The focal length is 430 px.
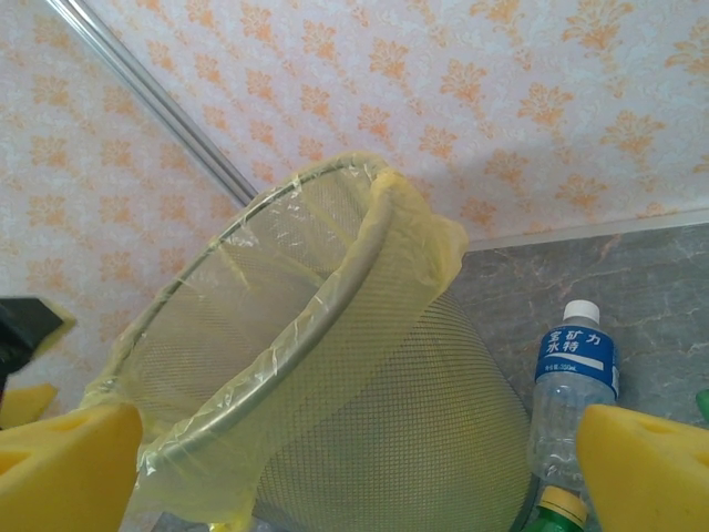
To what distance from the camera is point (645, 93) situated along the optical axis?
42.0cm

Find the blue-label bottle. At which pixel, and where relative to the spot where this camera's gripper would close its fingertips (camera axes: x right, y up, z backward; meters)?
(571, 382), offset (0.171, -0.062, -0.255)

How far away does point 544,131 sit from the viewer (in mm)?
496

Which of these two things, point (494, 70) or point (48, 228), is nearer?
point (494, 70)

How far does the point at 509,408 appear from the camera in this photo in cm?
34.7

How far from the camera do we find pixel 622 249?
0.478 m

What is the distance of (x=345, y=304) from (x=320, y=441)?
3.05 inches

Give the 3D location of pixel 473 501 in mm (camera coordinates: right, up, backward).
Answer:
(81, -169, -303)

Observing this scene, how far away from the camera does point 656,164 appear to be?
46.4 cm

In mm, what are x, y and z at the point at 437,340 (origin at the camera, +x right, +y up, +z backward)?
(48, -48, -265)

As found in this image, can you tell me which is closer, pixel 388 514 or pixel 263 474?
pixel 263 474

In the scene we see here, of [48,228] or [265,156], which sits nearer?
[48,228]

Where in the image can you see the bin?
(332,366)

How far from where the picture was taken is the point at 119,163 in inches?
28.14

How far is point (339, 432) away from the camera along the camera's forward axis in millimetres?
226

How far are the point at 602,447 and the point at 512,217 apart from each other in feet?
1.842

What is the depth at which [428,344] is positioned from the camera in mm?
258

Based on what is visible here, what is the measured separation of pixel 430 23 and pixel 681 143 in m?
0.288

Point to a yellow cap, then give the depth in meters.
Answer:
[559,510], 0.302 meters

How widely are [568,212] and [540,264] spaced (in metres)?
0.085
